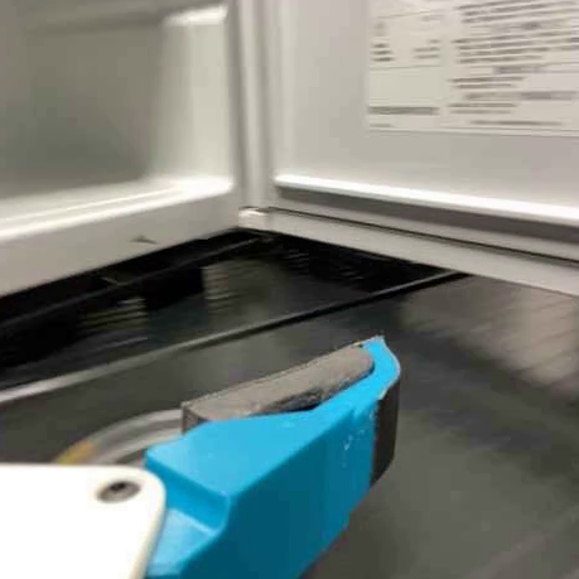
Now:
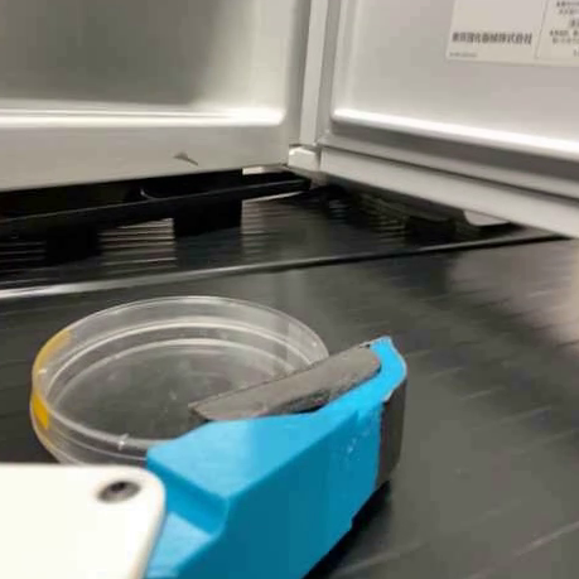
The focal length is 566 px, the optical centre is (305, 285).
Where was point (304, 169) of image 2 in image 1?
[257, 229]
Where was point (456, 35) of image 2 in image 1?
[372, 109]
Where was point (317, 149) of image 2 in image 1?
[266, 210]
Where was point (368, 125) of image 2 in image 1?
[309, 189]
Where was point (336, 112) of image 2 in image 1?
[278, 179]
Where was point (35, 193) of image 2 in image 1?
[8, 299]
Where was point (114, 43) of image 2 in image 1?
[64, 127]
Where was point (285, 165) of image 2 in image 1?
[239, 227]
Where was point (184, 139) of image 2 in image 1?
[142, 222]
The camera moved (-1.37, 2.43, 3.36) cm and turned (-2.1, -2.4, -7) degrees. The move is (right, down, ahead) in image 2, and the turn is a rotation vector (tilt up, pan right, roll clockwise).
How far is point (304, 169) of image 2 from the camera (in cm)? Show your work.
Match in image 1: (257, 229)
Lens distortion: small
With the camera's turn undone = (257, 229) rotated by (2.1, 2.4, 7) degrees = (289, 204)
Disparity in y = 204 - 169 = 35 px
Pixels from centre = 204 - 285 = -81 px
Depth = (focal length * move down - pixels from centre * move ahead) / disparity = (566 * 2.43 - (-81) * 3.36) / 35 = (1375.38 - (-272.16)) / 35 = 1647.54 / 35 = 47.1 cm
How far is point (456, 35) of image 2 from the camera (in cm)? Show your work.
Match in image 1: (372, 109)
Lens distortion: small
With the camera's turn undone = (372, 109) rotated by (2.1, 2.4, 7) degrees = (420, 96)
Disparity in y = 96 - 35 = 61 px
Pixels from centre = 96 - 285 = -189 px
Depth = (focal length * move down - pixels from centre * move ahead) / disparity = (566 * 2.43 - (-189) * 3.36) / 61 = (1375.38 - (-635.04)) / 61 = 2010.42 / 61 = 33.0 cm
